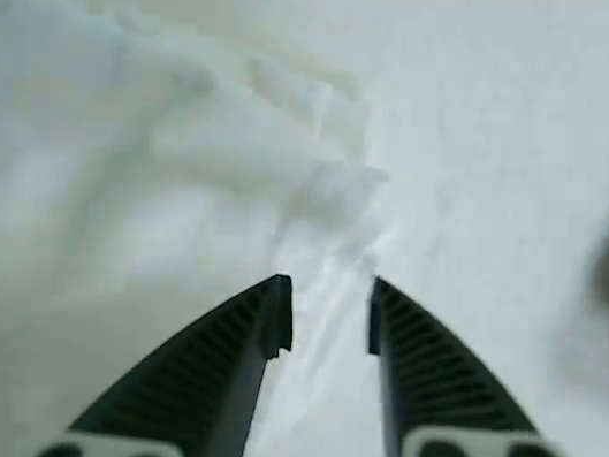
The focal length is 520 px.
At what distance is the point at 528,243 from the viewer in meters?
0.199

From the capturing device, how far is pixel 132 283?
8.12 inches

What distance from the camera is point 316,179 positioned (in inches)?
7.71

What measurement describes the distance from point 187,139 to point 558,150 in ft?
0.455

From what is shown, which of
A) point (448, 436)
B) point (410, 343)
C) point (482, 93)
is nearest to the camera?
point (448, 436)

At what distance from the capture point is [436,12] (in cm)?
18.3

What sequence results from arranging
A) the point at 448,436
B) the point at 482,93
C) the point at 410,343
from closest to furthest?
the point at 448,436, the point at 410,343, the point at 482,93

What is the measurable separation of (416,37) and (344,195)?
6.2 cm

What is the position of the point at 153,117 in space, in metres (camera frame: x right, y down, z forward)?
(-0.056, -0.041, 0.193)

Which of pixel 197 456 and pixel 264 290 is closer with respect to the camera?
pixel 197 456

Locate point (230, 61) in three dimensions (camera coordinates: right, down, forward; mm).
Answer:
(-27, -61, 188)

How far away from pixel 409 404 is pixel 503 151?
5.22 inches

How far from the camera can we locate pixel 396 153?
193 millimetres

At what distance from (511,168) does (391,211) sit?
0.047 m

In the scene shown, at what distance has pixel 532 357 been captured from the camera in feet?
0.683

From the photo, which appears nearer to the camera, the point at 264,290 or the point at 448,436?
the point at 448,436

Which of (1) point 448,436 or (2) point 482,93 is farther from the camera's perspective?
(2) point 482,93

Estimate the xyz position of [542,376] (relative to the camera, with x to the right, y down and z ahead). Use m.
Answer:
(0.097, 0.060, 0.210)

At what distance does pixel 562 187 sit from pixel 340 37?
10.0 centimetres

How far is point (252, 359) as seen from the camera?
4.28 inches

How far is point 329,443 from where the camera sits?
219 mm

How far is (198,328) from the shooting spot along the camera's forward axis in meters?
0.110

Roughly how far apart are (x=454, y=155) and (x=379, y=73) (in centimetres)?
4.2
